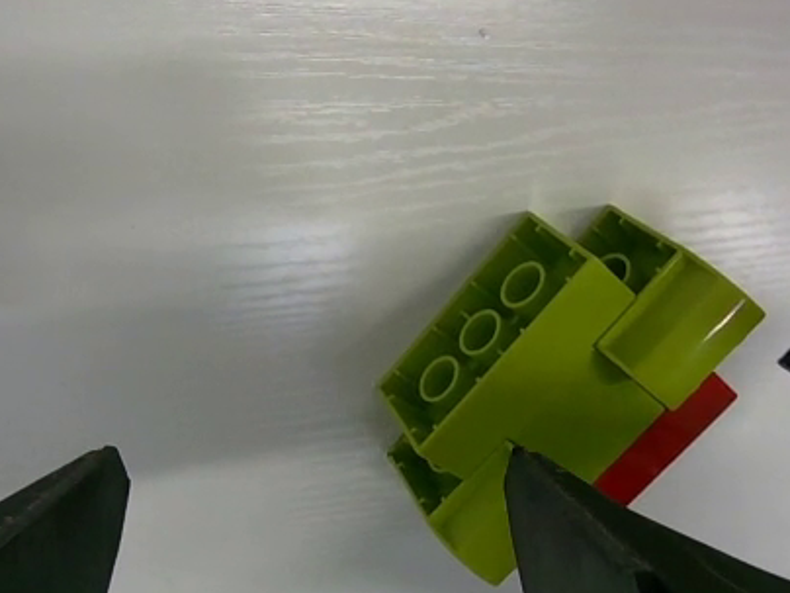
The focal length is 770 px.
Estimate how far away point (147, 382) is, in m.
0.192
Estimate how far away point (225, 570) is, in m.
0.233
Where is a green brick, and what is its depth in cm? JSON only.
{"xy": [689, 316], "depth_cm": 18.5}
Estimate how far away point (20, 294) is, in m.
0.171
